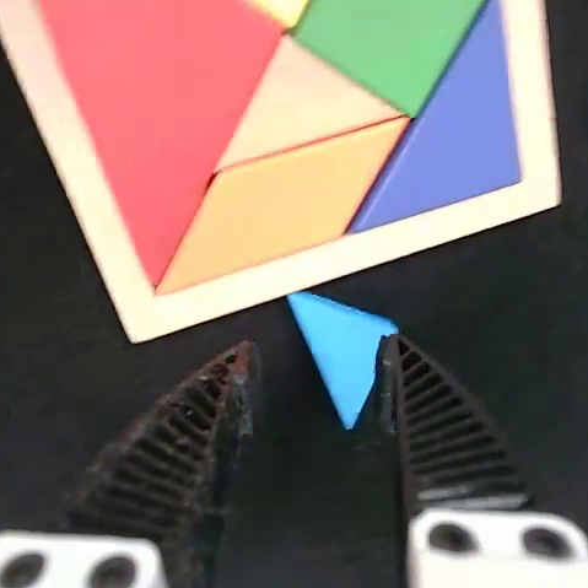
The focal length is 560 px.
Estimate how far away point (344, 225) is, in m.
0.15
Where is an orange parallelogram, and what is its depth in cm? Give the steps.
Position in the image: (280, 204)
Opposite edges: (265, 156), (295, 252)
Size in the image = √((295 − 265)² + (252 − 156)²) = 101 px
Real size ≈ 2.6 cm
Depth = focal length × real size / size in the image = 560 × 2.6 / 101 = 14.4 cm
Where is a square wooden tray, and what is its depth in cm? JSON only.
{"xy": [323, 264], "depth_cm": 15.0}
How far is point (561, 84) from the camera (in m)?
0.16
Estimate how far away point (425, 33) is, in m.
0.14
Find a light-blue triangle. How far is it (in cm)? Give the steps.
Position in the image: (341, 344)
Opposite edges: (316, 363), (396, 327)
Size in the image = √((396 − 316)² + (363 − 327)²) = 88 px
Real size ≈ 2.6 cm
Depth = focal length × real size / size in the image = 560 × 2.6 / 88 = 16.5 cm
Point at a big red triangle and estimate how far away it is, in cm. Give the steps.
Position in the image: (152, 111)
Opposite edges: (93, 144), (264, 73)
Size in the image = √((264 − 93)² + (144 − 73)²) = 185 px
Real size ≈ 4.4 cm
Depth = focal length × real size / size in the image = 560 × 4.4 / 185 = 13.3 cm
